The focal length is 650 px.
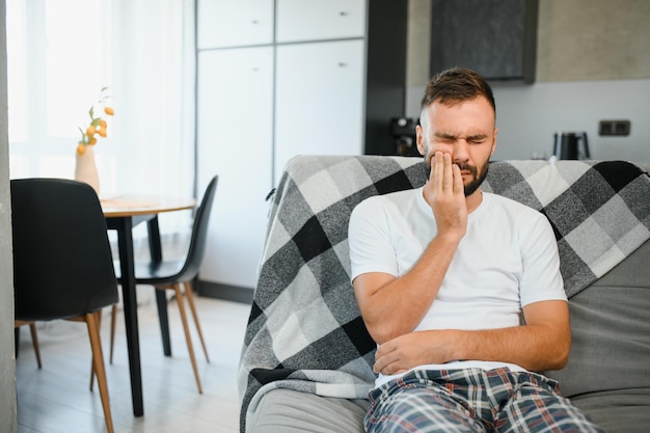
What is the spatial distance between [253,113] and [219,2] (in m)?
0.76

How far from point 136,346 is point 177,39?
2.29 m

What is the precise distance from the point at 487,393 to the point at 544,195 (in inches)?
24.4

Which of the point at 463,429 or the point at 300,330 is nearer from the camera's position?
the point at 463,429

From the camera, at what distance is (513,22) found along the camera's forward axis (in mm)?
3557

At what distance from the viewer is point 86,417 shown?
2.40 metres

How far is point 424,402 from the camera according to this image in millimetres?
1247

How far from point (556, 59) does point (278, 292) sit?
275 cm

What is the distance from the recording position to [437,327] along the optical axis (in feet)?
4.76

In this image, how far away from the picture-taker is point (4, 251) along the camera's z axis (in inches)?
71.7

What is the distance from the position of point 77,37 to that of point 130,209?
1476 millimetres

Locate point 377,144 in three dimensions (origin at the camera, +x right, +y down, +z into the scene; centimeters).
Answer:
(31, -42, 382)

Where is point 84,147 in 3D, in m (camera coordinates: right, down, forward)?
(-1.02, -0.29, 2.75)

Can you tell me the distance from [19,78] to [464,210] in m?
2.54

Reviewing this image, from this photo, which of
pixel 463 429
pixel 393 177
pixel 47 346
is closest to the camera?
pixel 463 429

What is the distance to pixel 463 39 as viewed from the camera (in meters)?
3.71

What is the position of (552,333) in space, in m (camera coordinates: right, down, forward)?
(0.50, 0.25, 1.41)

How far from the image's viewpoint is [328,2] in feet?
12.3

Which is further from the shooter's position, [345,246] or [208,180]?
[208,180]

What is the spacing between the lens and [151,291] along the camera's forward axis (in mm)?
3994

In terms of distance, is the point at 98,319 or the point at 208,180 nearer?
the point at 98,319

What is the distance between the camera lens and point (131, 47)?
3777 mm

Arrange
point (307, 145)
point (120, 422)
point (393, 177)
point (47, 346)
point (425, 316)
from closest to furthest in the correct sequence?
point (425, 316) < point (393, 177) < point (120, 422) < point (47, 346) < point (307, 145)
